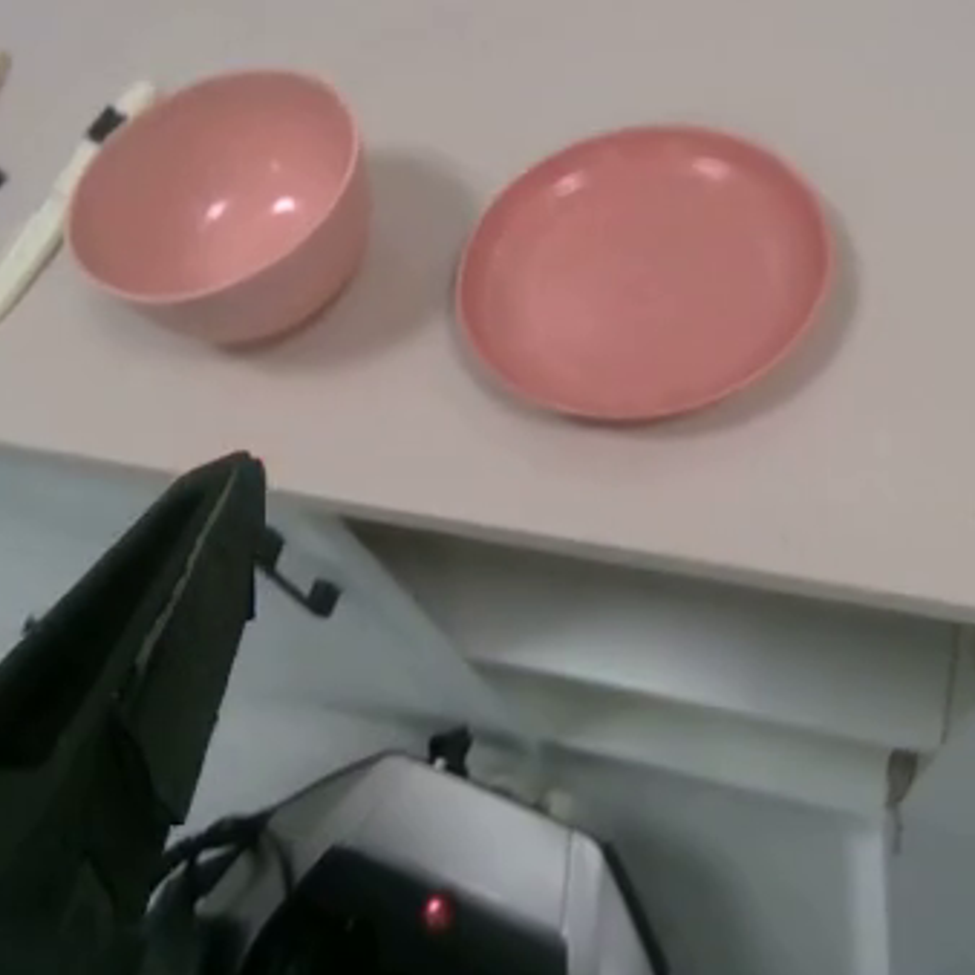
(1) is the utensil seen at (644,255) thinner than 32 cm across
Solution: yes
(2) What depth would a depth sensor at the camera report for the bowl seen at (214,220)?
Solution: 50.0 cm
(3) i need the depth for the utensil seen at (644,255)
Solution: 45.8 cm
